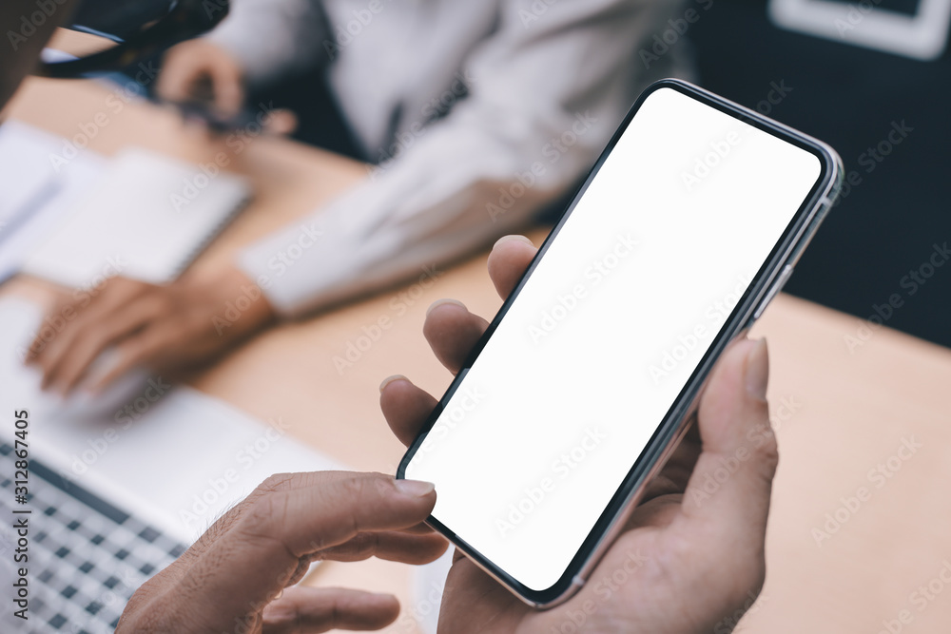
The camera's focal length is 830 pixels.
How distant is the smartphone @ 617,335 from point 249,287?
16.7 centimetres

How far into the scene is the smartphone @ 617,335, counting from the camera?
21.9 centimetres

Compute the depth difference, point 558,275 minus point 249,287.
-9.4 centimetres

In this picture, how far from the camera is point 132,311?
31.7 centimetres

